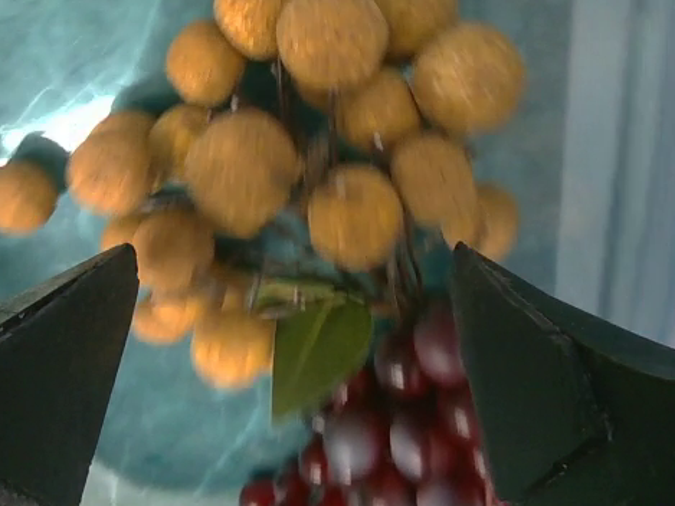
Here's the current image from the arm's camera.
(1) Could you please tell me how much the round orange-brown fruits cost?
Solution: I'm afraid the price of the fruits can't be told from the photo.
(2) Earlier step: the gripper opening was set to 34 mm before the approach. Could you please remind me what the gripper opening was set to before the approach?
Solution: It was set to 34 mm.
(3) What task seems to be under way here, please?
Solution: Apparently reaching to grasp some fruit.
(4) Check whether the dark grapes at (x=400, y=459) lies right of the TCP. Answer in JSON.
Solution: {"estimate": true}
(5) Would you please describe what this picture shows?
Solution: A close view between two dark gripper jaws shows a cluster of round orange-brown fruits, a green leaf and a bunch of dark red grapes on a teal surface.
